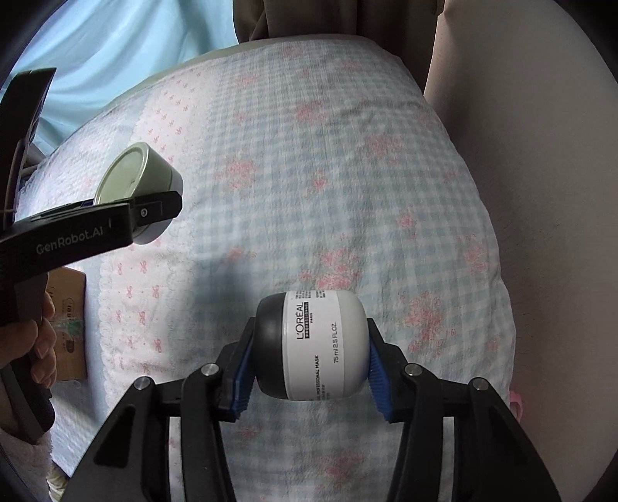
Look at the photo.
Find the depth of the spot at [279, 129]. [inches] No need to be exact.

around 10 inches

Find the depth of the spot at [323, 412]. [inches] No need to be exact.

around 7 inches

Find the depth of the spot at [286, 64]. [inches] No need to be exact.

around 11 inches

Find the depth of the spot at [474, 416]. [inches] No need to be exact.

around 2 inches

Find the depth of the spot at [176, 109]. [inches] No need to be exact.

around 12 inches

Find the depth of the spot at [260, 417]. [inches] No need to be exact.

around 7 inches

